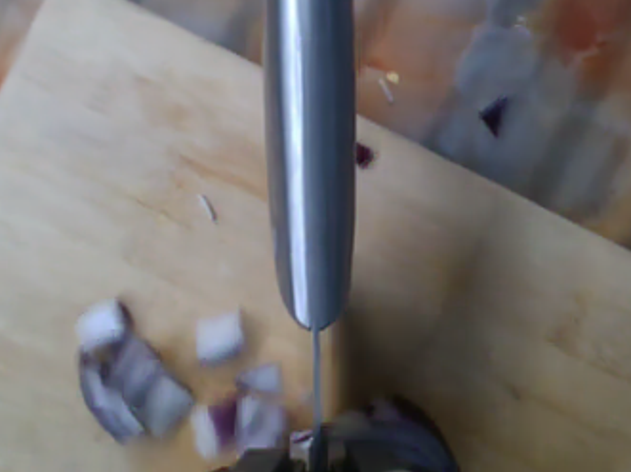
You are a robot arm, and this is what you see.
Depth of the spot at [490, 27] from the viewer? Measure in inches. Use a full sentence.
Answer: Measured from the camera, the spot at [490, 27] is 11.6 inches away.
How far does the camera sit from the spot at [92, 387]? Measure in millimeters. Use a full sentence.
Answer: The distance between the lens and the spot at [92, 387] is 275 millimeters.
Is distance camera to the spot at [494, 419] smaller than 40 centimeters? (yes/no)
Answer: yes
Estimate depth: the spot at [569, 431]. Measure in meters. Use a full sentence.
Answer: The distance between the lens and the spot at [569, 431] is 0.283 meters.
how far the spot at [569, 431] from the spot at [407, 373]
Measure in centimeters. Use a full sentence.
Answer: Taking depth into account, the spot at [569, 431] and the spot at [407, 373] are 5.6 centimeters apart.
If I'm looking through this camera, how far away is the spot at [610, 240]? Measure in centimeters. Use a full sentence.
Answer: The spot at [610, 240] lies at roughly 28.1 centimeters from the camera.
